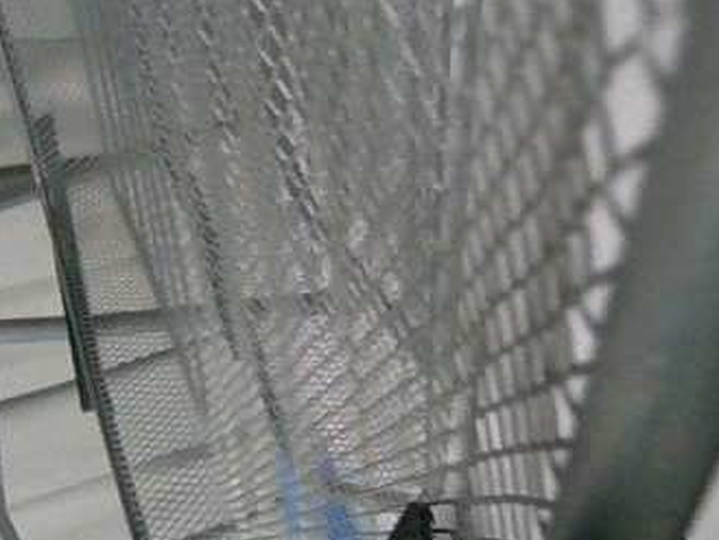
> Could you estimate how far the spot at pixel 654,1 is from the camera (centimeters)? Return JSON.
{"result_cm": 9.9}
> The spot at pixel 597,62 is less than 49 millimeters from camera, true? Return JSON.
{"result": false}
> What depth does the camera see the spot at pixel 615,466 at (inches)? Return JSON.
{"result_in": 3.5}
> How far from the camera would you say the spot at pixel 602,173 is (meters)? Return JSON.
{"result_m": 0.101}
